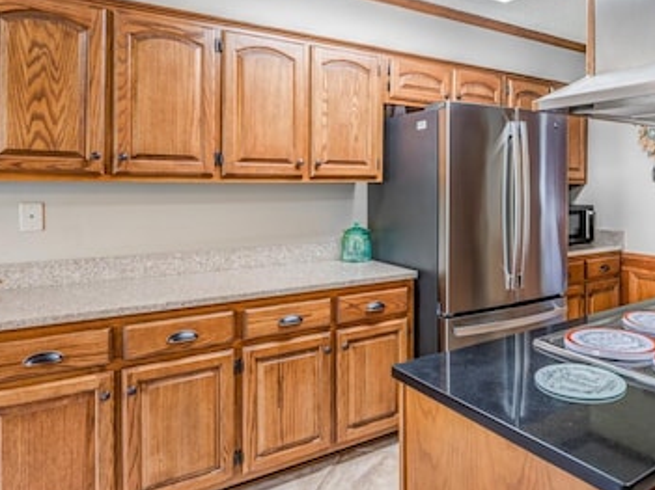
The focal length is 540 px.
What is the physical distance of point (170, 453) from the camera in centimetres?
242

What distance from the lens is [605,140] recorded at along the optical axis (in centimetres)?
382

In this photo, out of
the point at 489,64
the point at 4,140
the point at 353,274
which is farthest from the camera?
the point at 489,64

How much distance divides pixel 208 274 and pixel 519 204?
167 centimetres

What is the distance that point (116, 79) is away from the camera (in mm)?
2428

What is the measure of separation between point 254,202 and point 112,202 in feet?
2.18

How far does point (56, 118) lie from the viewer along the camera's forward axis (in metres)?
2.36

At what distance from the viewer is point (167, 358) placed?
235 centimetres

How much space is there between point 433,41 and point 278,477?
2.57 metres

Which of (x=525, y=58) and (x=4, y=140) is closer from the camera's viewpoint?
(x=4, y=140)

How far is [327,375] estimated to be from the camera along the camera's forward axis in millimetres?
2680

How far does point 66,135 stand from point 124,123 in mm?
211

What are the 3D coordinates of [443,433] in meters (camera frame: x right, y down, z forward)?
(0.28, 0.43, 1.27)

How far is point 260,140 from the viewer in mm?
2724

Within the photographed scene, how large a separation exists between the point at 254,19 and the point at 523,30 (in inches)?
76.5

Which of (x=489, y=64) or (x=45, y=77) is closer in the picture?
(x=45, y=77)

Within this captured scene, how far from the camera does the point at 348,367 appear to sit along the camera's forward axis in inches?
107

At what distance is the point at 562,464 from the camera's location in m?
0.94

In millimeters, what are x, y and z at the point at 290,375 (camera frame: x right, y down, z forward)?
(-142, 578, 2599)

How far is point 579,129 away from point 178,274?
2.97 meters

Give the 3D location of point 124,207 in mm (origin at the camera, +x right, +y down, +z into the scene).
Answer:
(-922, -193, 2772)

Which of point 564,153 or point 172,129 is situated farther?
point 564,153

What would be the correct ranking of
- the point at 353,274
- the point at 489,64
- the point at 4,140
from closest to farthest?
the point at 4,140
the point at 353,274
the point at 489,64
